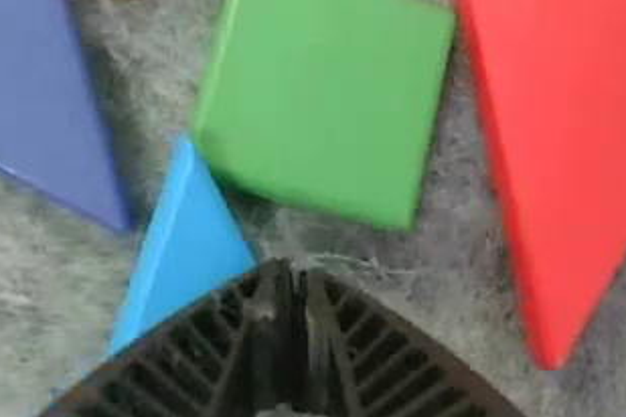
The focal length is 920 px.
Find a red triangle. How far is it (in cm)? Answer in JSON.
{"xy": [608, 33], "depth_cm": 14.2}
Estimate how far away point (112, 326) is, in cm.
13.0
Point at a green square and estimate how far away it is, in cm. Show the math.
Position in the image: (325, 77)
Endpoints: (211, 60), (434, 120)
Apparent size = √((434 - 211)² + (120 - 60)²) = 231 px
Actual size ≈ 3.4 cm
Distance = focal length × actual size / apparent size = 920 × 3.4 / 231 = 13.5 cm
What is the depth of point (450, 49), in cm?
14.7
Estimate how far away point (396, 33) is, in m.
0.14
